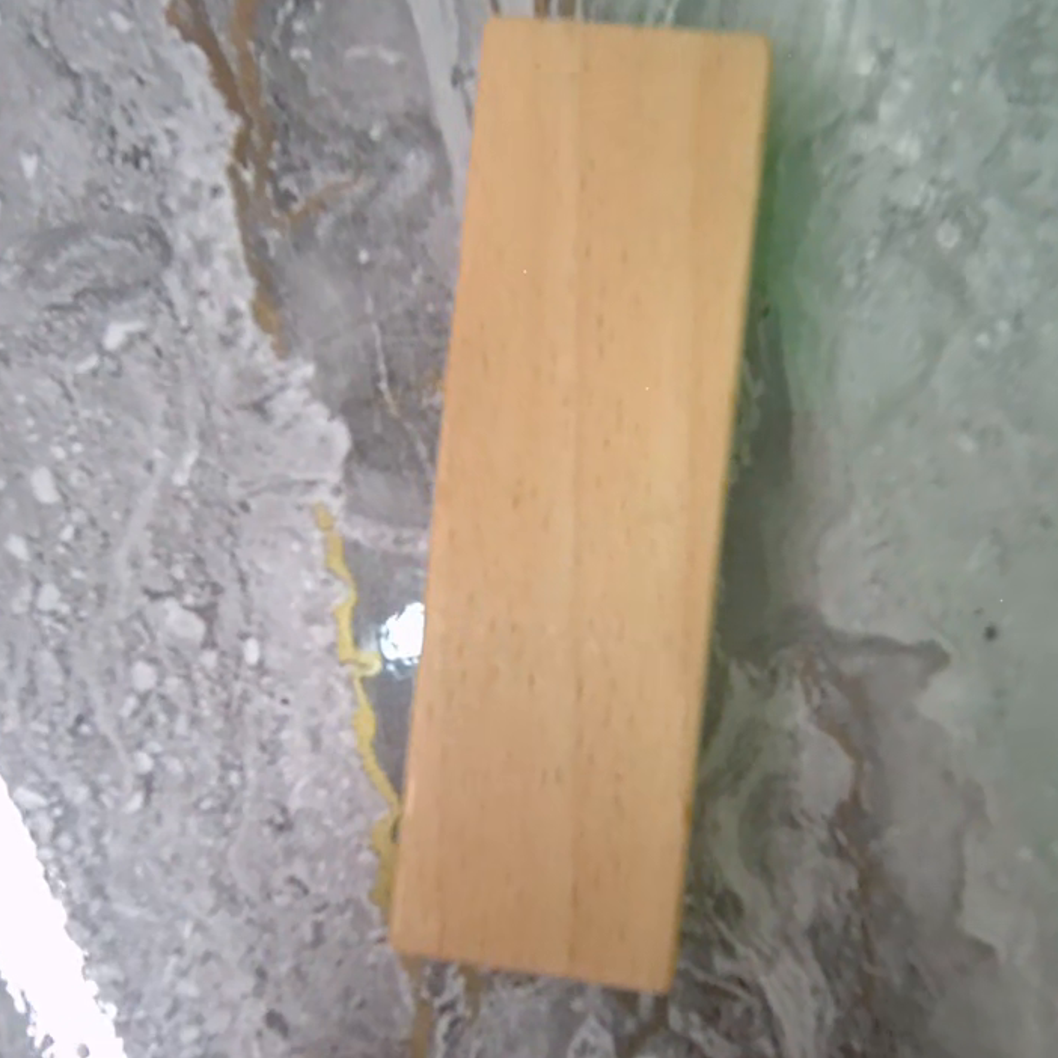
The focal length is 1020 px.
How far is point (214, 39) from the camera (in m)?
0.119
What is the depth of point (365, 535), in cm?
11.8
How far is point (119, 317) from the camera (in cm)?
12.0
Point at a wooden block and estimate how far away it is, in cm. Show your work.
Location: (617, 121)
Edges: (438, 485), (721, 515)
Size in the image = sqrt((721 - 438)^2 + (515 - 485)^2) = 285 px
Actual size ≈ 2.8 cm
Depth = focal length * actual size / size in the image = 1020 * 2.8 / 285 = 10.0 cm
